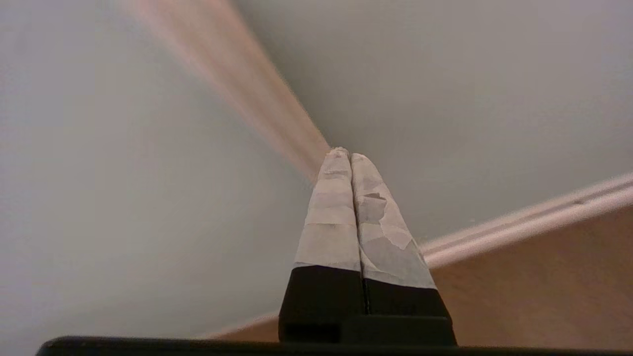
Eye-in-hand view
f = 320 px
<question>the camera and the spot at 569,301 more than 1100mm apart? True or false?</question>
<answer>false</answer>
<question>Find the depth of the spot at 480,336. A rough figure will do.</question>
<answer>It's 74cm away.</answer>
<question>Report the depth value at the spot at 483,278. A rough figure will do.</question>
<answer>Its depth is about 79cm.</answer>
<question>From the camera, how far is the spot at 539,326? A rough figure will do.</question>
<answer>It's about 72cm away.</answer>
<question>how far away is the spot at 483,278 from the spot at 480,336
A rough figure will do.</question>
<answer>14cm or so.</answer>
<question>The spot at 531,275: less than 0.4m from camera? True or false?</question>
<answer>false</answer>
